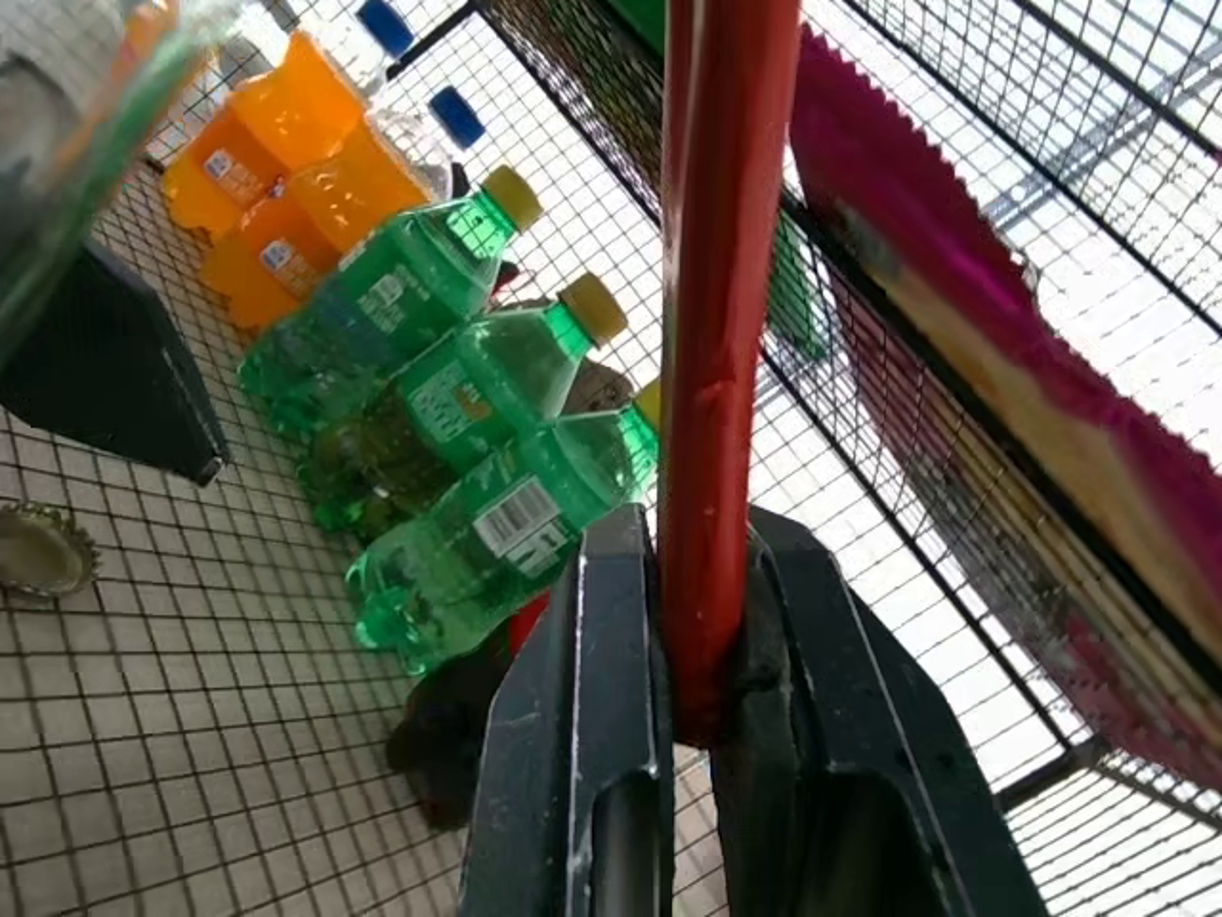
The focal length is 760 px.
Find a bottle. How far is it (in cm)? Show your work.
Position in the image: (417, 277)
Opposite edges: (261, 405), (528, 188)
Size in pixels = √((528 - 261)² + (405 - 188)²) = 344 px
Actual size ≈ 16.0 cm
Depth = focal length × actual size / size in pixels = 760 × 16.0 / 344 = 35.3 cm
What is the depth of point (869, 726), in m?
0.060
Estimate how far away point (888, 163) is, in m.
0.108
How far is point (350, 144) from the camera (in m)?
0.378
